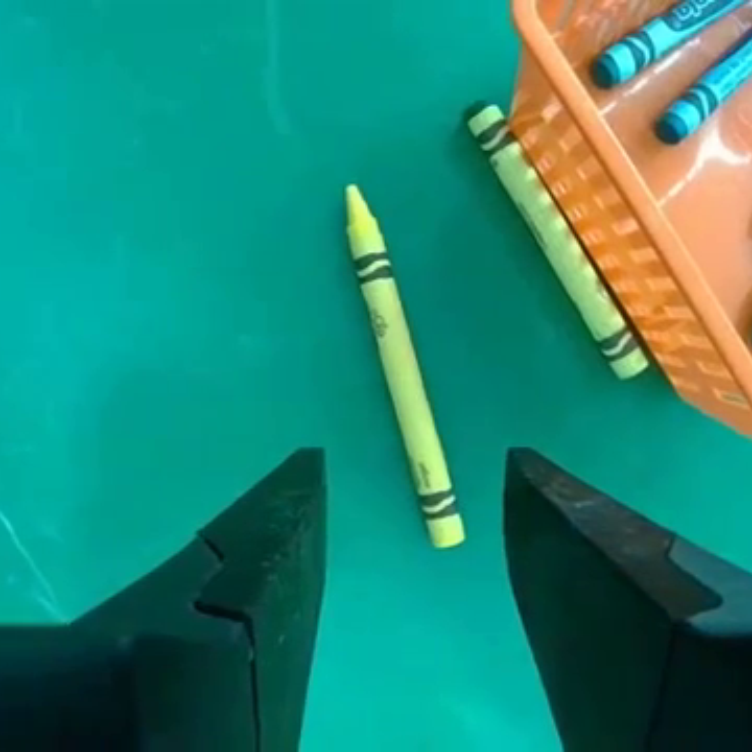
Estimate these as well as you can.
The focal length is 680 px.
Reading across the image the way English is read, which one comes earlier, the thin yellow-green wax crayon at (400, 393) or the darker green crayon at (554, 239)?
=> the thin yellow-green wax crayon
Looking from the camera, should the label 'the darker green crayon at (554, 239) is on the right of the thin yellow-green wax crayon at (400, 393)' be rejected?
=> no
